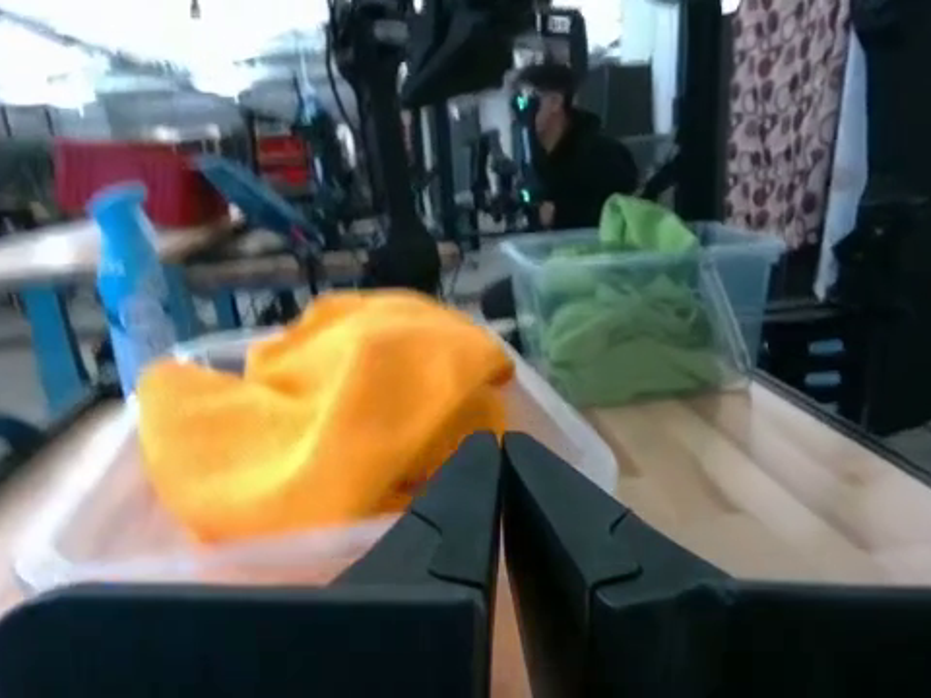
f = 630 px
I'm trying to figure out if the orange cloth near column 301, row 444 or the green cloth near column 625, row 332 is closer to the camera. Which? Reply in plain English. Depth-wise, of the orange cloth near column 301, row 444 and the green cloth near column 625, row 332, the nearer is the orange cloth.
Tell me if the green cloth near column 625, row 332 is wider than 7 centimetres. Yes.
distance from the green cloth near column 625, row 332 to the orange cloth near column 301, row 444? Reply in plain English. Measured in 3D, the distance from the green cloth near column 625, row 332 to the orange cloth near column 301, row 444 is 45 centimetres.
